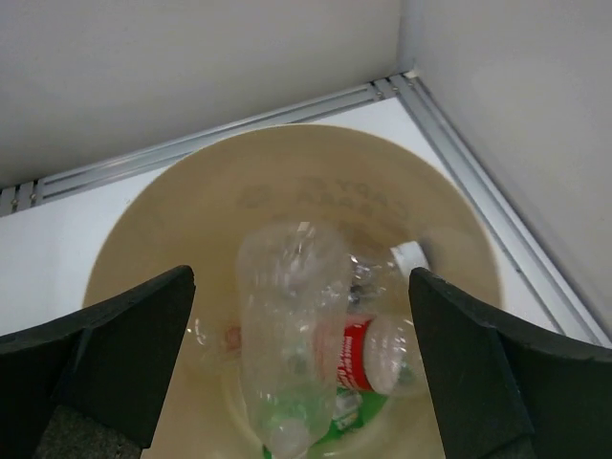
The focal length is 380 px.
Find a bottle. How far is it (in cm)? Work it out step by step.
Location: (381, 362)
Edges: (382, 315), (382, 393)
Span in the image = 393 - 315 = 78 px
Actual span ~ 5.9 cm
Distance from the camera = focal length * actual span / span in the image = 380 * 5.9 / 78 = 28.7 cm
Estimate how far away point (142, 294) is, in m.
0.11
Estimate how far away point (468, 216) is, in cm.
22.5
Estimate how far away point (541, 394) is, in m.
0.06
